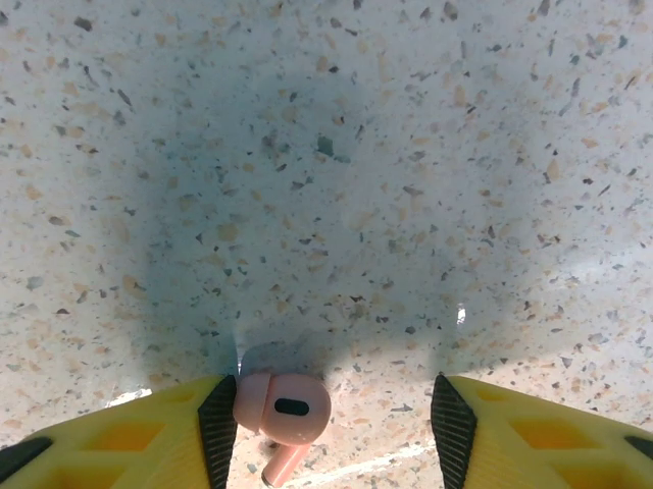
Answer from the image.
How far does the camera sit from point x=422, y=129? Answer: Approximately 0.082 m.
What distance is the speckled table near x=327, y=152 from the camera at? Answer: About 0.082 m.
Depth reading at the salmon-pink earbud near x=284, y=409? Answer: 0.085 m or so.
